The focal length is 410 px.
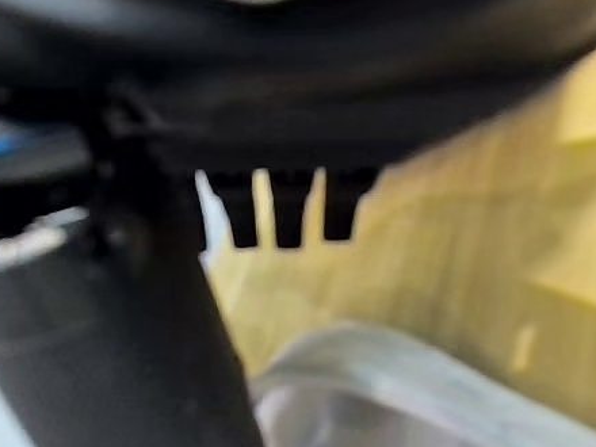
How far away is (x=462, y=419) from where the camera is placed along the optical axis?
100 mm

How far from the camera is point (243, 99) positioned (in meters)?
0.052

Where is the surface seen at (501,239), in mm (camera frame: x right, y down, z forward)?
(73, 6, 146)

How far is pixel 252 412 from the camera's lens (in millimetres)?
79

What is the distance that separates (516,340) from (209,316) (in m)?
0.106

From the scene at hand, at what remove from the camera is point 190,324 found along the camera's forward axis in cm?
6.4

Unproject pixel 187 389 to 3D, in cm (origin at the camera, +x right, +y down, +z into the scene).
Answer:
(-1.8, 2.7, 6.4)

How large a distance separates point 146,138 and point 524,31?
4.9 cm

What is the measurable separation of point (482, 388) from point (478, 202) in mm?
77

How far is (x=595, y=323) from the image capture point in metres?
0.110

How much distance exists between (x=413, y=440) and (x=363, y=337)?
0.033 m

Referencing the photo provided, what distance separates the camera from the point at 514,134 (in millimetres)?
153

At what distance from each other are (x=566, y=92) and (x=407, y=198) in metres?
0.073

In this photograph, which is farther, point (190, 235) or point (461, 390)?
point (461, 390)

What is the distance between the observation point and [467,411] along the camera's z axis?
0.101m

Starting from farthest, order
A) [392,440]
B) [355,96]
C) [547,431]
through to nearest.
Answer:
[392,440] > [547,431] > [355,96]

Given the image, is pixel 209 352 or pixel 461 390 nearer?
pixel 209 352

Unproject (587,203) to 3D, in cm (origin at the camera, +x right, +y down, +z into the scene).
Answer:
(8.7, -0.6, 12.5)

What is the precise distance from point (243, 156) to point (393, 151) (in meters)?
0.023

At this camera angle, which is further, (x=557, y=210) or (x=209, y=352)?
(x=557, y=210)

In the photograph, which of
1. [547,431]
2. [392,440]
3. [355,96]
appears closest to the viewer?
[355,96]

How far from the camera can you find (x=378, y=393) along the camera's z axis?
11.3 centimetres

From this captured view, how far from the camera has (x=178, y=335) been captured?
0.062 metres
